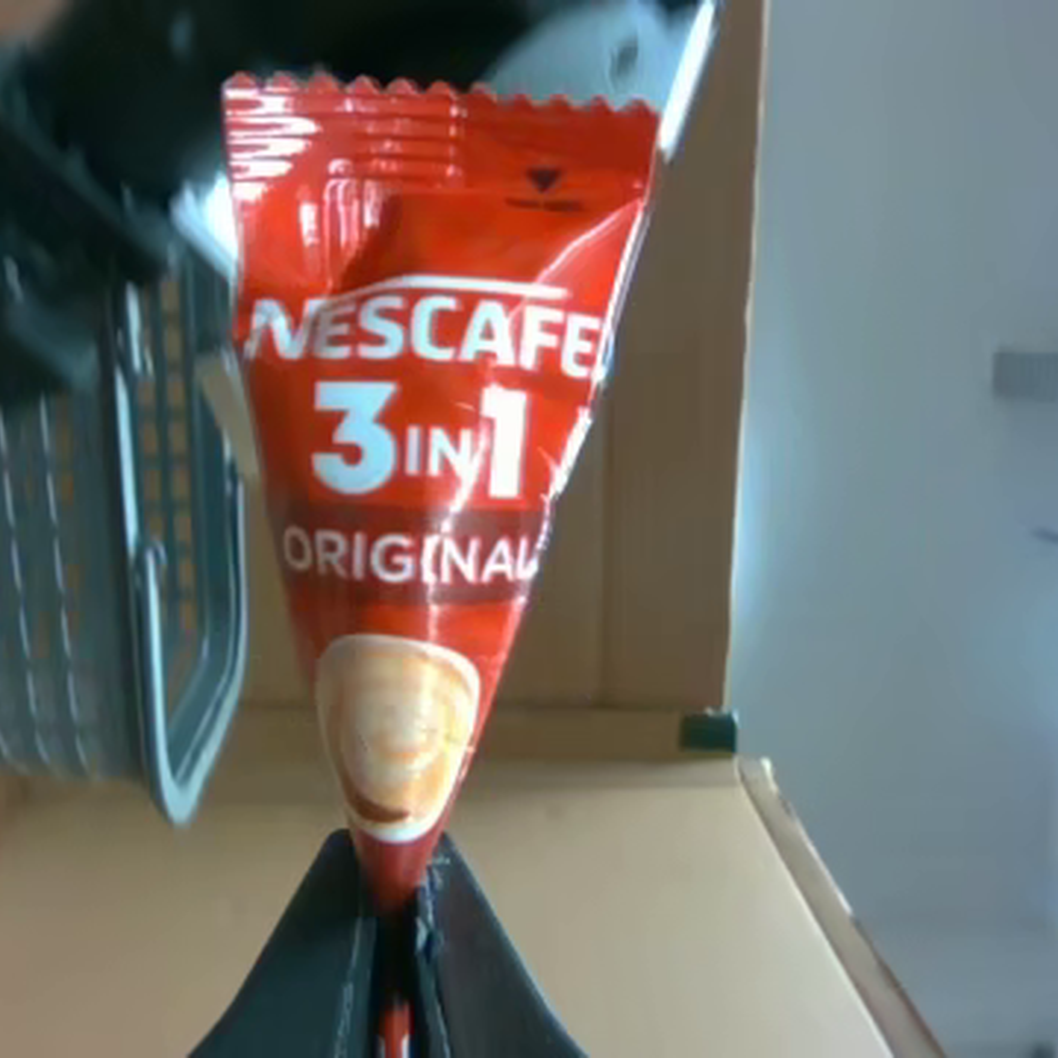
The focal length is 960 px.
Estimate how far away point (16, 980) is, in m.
0.774
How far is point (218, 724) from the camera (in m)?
0.649
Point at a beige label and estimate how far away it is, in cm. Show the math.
Position in the image: (398, 689)
Endpoints: (371, 834), (405, 643)
Apparent size = sqrt((405 - 371)^2 + (834 - 643)^2) = 194 px
Real size: about 1.6 cm
Distance = focal length * real size / apparent size = 960 * 1.6 / 194 = 7.9 cm
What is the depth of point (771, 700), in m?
2.365
